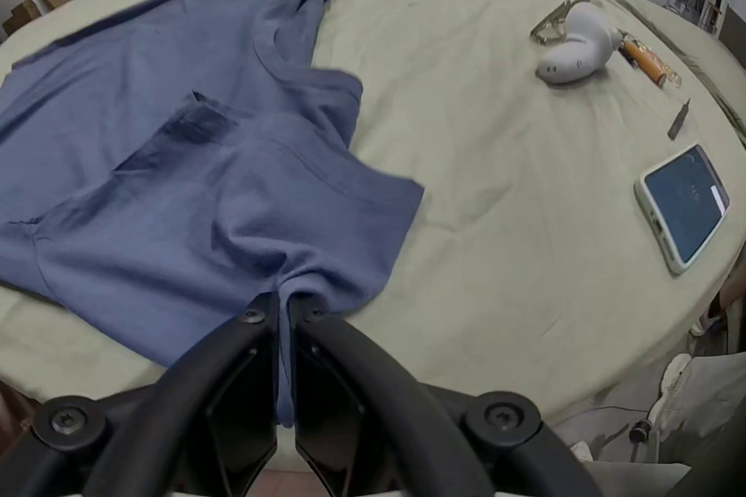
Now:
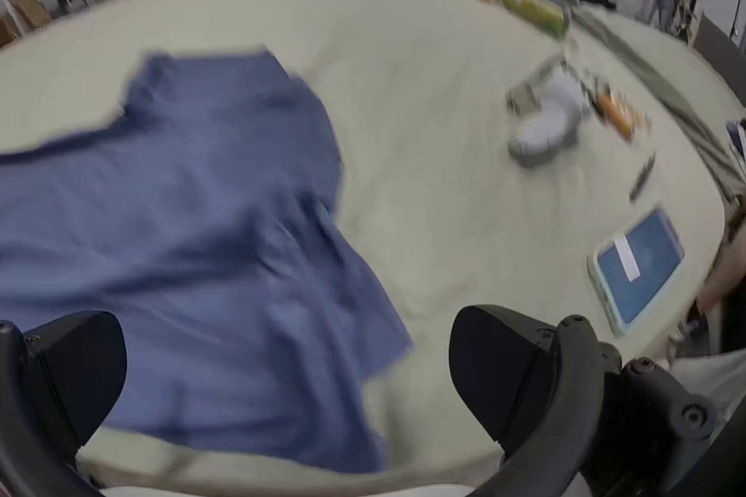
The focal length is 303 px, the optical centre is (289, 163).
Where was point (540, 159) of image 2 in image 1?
[571, 82]
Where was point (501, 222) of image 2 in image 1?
[534, 136]
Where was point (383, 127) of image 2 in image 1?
[399, 47]
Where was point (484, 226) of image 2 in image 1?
[515, 138]
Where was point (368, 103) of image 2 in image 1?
[382, 28]
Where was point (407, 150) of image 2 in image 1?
[424, 65]
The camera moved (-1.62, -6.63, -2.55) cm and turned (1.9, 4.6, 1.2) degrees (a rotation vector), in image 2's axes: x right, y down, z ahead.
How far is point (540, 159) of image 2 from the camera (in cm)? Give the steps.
Same point in image 1: (571, 82)
Lens distortion: too large to triangulate
Estimated depth ≈ 24.3 cm
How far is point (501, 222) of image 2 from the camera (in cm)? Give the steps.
Same point in image 1: (534, 136)
Lens distortion: too large to triangulate
Estimated depth ≈ 21.1 cm
